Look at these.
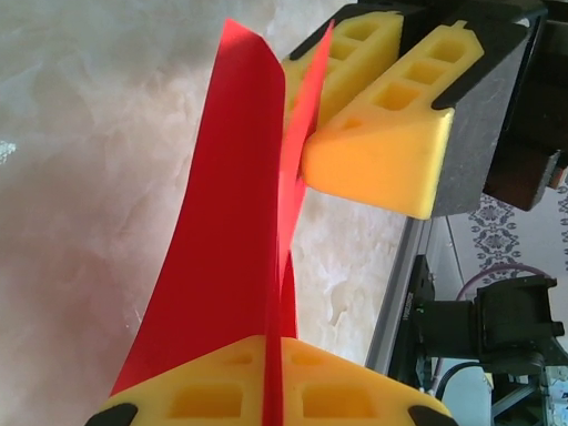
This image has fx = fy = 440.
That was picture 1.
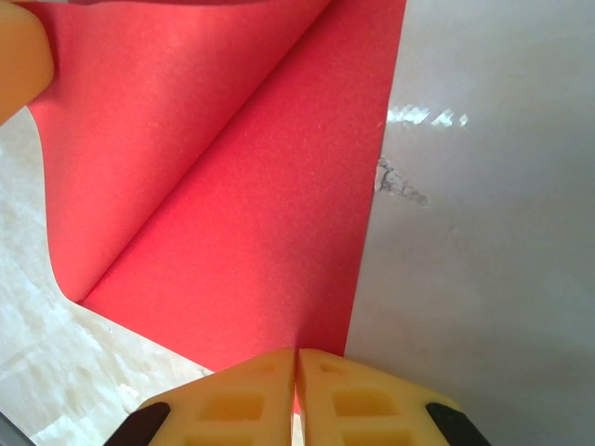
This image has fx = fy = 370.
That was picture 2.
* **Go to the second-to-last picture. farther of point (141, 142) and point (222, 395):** point (141, 142)
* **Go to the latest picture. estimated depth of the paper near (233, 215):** 89 mm
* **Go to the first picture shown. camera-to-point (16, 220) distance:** 139 mm
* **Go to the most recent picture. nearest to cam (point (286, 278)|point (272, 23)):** point (272, 23)
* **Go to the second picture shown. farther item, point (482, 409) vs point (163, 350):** point (163, 350)
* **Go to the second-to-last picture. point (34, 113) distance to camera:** 147 mm
